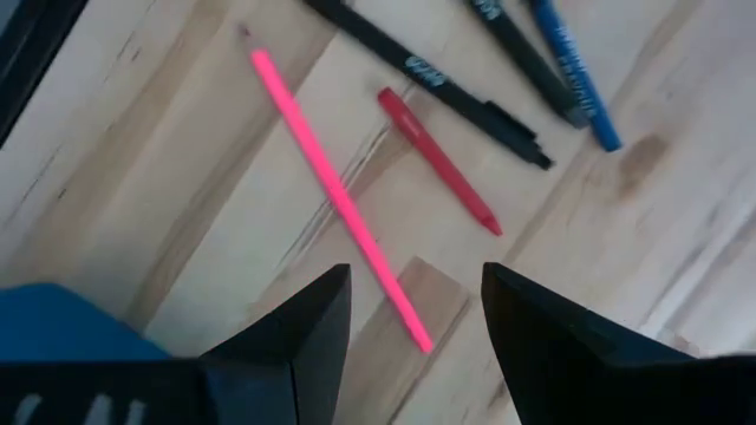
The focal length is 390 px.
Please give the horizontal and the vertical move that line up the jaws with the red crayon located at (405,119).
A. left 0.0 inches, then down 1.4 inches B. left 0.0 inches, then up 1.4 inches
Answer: B.
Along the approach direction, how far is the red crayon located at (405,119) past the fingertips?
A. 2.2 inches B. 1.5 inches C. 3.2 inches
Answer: C.
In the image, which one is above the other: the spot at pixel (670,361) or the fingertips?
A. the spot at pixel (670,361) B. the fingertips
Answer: B.
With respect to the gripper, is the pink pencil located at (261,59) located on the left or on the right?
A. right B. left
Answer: B.
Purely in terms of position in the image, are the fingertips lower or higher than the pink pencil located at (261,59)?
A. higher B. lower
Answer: B.
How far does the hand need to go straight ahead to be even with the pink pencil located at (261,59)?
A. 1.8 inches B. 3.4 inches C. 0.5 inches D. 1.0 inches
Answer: B.
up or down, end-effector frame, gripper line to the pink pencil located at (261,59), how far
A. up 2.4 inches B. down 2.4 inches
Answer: A.
